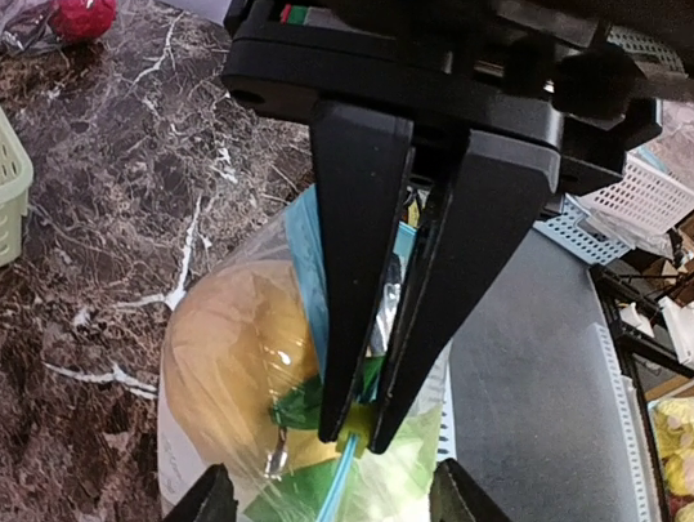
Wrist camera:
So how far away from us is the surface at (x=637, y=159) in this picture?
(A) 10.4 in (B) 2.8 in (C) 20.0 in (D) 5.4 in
(C)
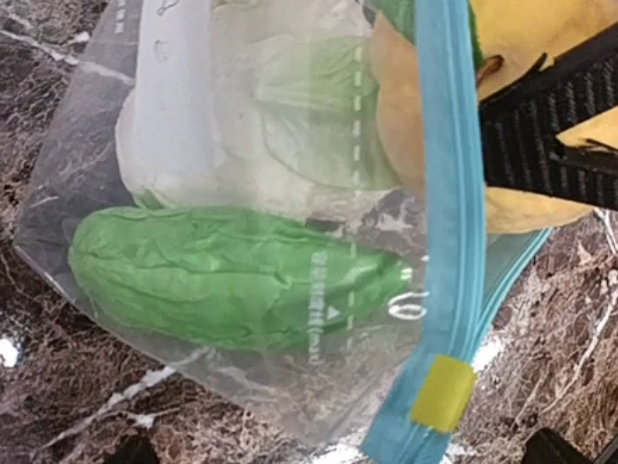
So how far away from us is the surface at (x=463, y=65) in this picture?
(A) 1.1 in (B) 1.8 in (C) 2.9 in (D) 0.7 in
(C)
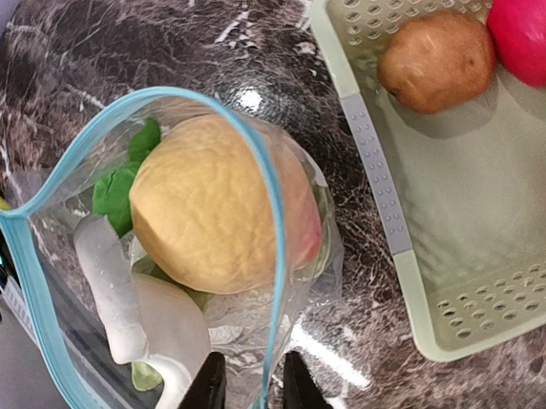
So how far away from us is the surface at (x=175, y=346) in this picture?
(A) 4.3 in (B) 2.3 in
(A)
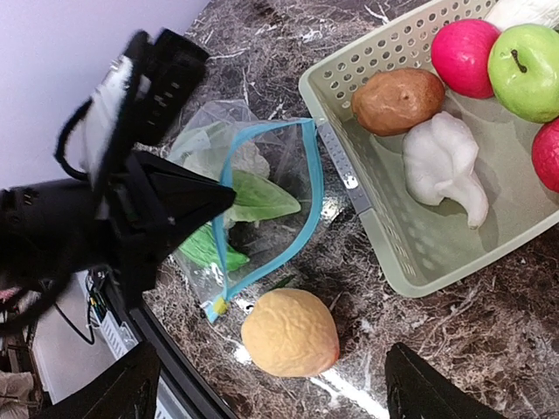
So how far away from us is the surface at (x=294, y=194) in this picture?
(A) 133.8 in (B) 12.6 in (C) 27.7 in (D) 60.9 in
(B)
